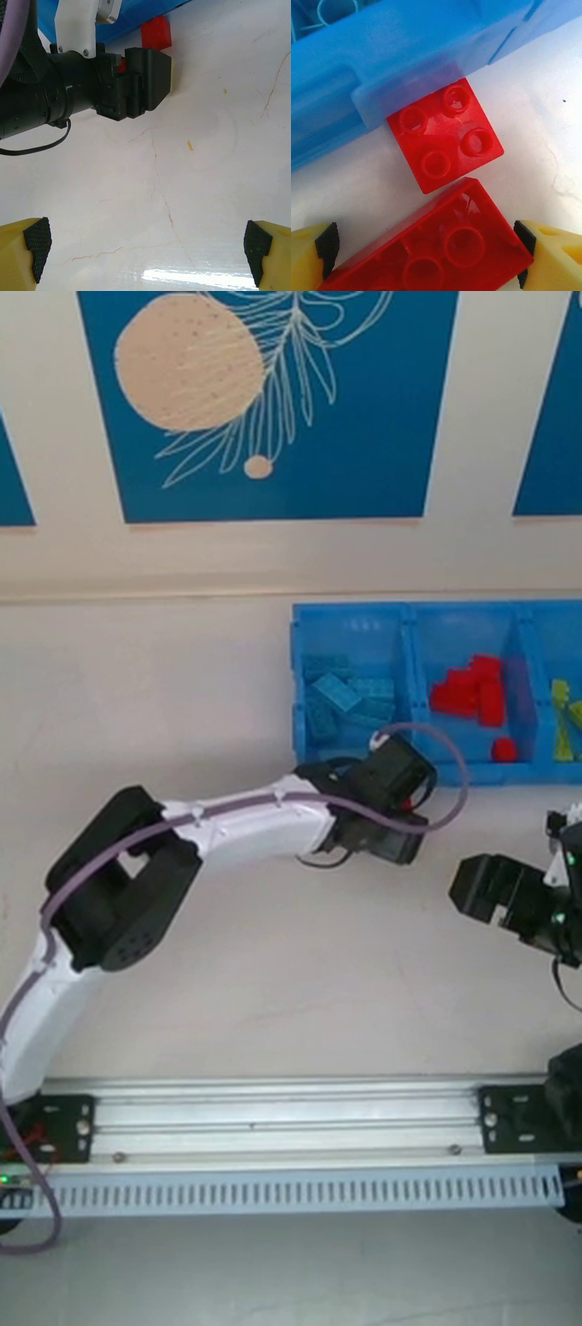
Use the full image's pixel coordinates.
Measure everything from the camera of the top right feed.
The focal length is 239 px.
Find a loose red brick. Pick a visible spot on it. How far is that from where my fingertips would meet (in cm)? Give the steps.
Where the fingertips would meet: pixel (423, 234), depth ≈ 9.4 cm
Loose red brick: pixel (445, 136), depth ≈ 7.8 cm
Ahead = object depth - fingertip depth = 7.8 - 9.4 = -1.6 cm
Right of the fingertips ≈ 0.7 cm
Down from the fingertips ≈ -3.8 cm
Distance = √(ahead² + right² + down²) = √((-1.6)² + 0.7² + (-3.8)²) = 4.2 cm
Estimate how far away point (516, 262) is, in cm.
7.4
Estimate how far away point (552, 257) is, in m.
0.06
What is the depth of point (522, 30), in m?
0.07
